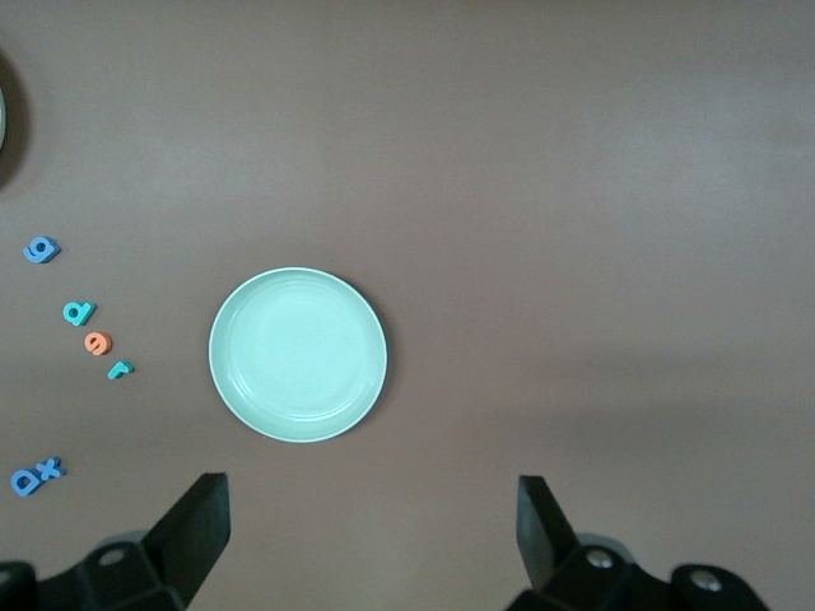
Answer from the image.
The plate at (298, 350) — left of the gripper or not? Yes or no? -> yes
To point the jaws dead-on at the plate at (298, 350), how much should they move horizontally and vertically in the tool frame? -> 4.5 inches left, 1.4 inches down
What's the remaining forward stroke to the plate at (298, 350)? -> 15.8 inches
